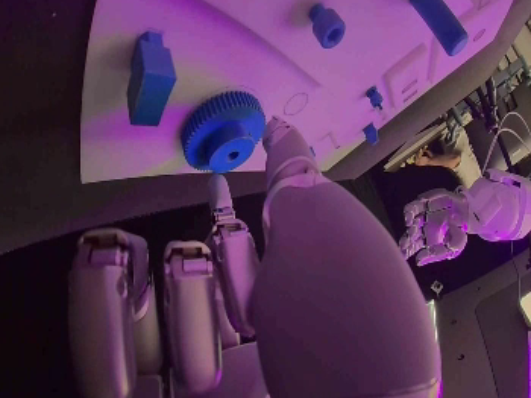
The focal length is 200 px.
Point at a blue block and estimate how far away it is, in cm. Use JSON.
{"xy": [149, 78], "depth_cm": 5.6}
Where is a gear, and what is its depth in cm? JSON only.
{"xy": [223, 131], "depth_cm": 12.0}
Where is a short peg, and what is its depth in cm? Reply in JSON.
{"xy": [325, 23], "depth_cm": 6.9}
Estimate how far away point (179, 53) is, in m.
0.08
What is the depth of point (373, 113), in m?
0.26
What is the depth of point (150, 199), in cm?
18.1
